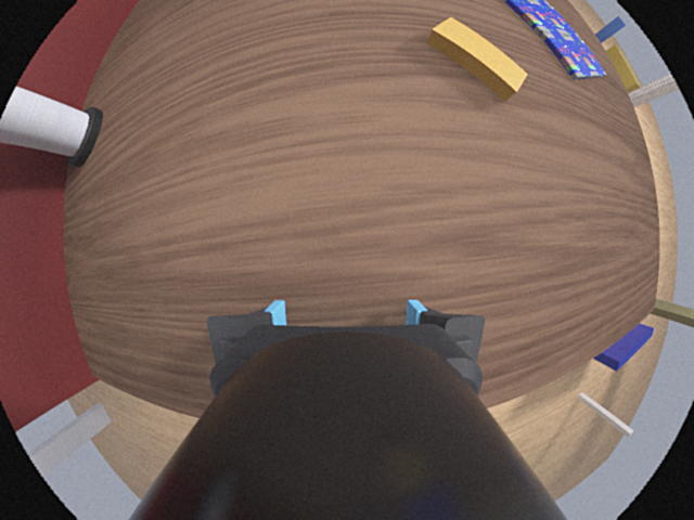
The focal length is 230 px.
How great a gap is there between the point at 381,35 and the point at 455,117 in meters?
0.105

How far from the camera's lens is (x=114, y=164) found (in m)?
0.150

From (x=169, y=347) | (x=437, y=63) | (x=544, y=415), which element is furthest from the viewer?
(x=544, y=415)

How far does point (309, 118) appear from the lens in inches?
5.74

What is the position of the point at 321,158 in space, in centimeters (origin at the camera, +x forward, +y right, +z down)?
(14.8, -1.7, -6.9)

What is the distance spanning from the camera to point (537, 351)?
0.157m

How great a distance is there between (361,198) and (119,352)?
0.325 metres

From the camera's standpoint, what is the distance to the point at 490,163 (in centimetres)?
14.5

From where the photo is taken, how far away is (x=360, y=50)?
0.139 metres

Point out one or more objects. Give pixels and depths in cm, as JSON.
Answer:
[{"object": "block", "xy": [477, 57], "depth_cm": 11.7}]

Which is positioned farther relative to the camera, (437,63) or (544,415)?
(544,415)

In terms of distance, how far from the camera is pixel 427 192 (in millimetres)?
149

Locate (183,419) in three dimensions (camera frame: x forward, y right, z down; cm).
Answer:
(91.4, -97.8, 95.9)

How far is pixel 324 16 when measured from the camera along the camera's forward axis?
135mm

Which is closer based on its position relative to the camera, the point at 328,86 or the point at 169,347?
the point at 328,86

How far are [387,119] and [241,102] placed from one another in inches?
4.65

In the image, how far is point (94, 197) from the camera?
15.4cm

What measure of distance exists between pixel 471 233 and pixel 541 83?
0.683 feet
